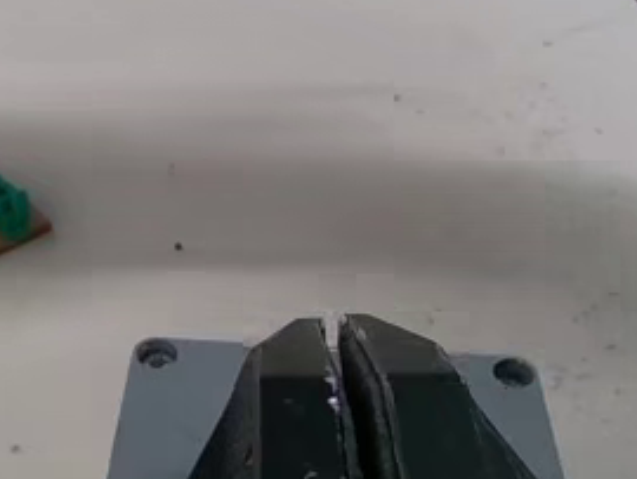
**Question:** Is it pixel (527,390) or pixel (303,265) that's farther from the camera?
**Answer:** Pixel (303,265)

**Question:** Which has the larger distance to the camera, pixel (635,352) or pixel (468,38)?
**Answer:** Pixel (468,38)

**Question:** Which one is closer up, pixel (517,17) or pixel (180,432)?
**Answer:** Pixel (180,432)

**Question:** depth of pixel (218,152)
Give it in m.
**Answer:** About 0.332 m

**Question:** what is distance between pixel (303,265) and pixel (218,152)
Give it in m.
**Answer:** About 0.067 m

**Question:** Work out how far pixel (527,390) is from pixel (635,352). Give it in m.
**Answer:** About 0.116 m

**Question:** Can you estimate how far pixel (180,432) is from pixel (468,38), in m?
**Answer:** About 0.307 m

